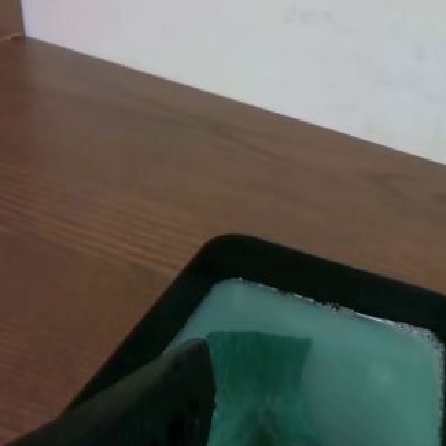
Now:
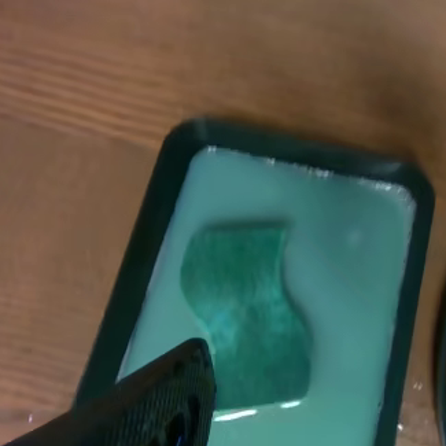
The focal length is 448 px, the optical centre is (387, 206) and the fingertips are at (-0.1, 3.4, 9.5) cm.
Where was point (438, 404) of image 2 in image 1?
out of view
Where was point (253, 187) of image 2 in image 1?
[274, 313]
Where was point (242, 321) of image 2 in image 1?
[258, 426]
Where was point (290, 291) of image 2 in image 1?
[310, 417]
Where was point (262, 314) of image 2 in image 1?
[282, 427]
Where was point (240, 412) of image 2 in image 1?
out of view
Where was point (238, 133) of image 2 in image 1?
[273, 252]
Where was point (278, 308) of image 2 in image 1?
[301, 425]
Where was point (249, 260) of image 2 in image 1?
[274, 360]
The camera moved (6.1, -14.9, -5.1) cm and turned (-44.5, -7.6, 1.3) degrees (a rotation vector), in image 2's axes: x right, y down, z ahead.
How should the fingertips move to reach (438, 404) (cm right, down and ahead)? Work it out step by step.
Match in image 1: out of view, so can't triangulate
Depth by eye ~ 30.1 cm
Right of the camera = (x - centre x) * depth / focal length = (438 - 387) * 30.1 / 448 = 3.4 cm
Down from the camera = (y - centre y) * depth / focal length = (404 - 206) * 30.1 / 448 = 13.3 cm
Offset = (right, down, depth) - fingertips = (3.4, 13.3, 30.1) - (-0.1, 3.4, 9.5) = (3.5, 9.9, 20.6) cm
Between the fingers? no
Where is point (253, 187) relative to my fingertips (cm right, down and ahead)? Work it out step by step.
Match in image 1: (274, 313)
Lens distortion: small
With the camera's turn undone = (274, 313) rotated by (44.5, 7.6, -1.3) degrees = (326, -60)
Disparity in y = -60 - 187 = -247 px
Pixels from centre = -60 - 206 = -266 px
Depth = (focal length * move down - pixels from centre * move ahead) / disparity = (448 * (-14.9) - (-266) * (-5.1)) / (-247) = (-6675.2 - 1356.6) / (-247) = -8031.8 / (-247) = 32.5 cm
Right of the camera = (x - centre x) * depth / focal length = (253 - 387) * 32.5 / 448 = -9.7 cm
Down from the camera = (y - centre y) * depth / focal length = (187 - 206) * 32.5 / 448 = -1.4 cm
Offset = (right, down, depth) - fingertips = (-9.7, -1.4, 32.5) - (-0.1, 3.4, 9.5) = (-9.6, -4.8, 23.0) cm
Between the fingers? no
